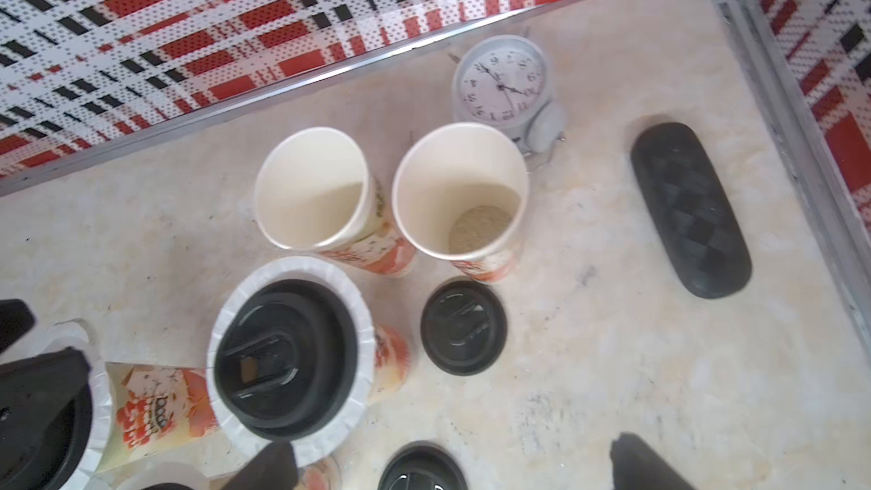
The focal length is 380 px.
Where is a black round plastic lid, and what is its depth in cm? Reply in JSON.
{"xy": [35, 480], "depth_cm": 24.9}
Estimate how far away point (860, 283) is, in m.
0.346
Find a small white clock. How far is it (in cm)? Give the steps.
Pixel: (503, 87)
Edge pixels: (460, 59), (564, 126)
Size in pixels = √((564 − 460)² + (126 − 59)²) = 124 px
True size ≈ 13.3 cm
Distance = focal length × true size ÷ size in pixels = 380 × 13.3 ÷ 124 = 40.8 cm
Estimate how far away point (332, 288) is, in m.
0.241
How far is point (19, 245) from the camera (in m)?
0.563
